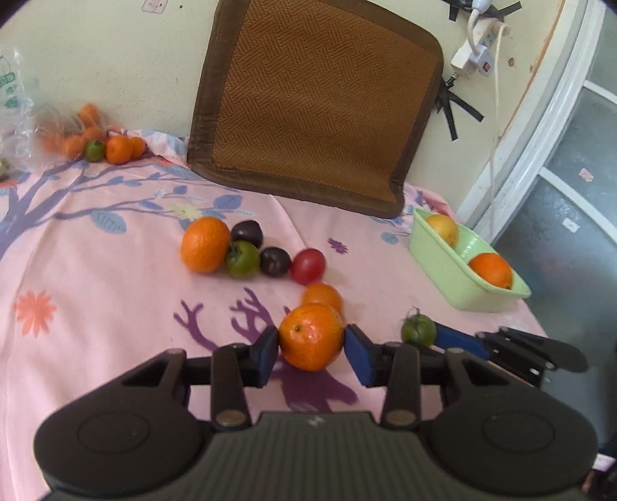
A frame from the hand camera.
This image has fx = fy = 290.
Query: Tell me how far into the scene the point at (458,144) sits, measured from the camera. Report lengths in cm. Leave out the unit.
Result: 54.0
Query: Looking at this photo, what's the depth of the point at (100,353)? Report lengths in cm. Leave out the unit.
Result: 12.0
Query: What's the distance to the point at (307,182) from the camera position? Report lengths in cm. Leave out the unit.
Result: 42.2
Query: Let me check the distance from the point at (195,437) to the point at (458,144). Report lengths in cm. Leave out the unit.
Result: 67.1
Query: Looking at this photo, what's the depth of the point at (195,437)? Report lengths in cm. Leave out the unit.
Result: 5.0
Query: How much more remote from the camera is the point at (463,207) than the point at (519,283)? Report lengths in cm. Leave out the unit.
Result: 31.6
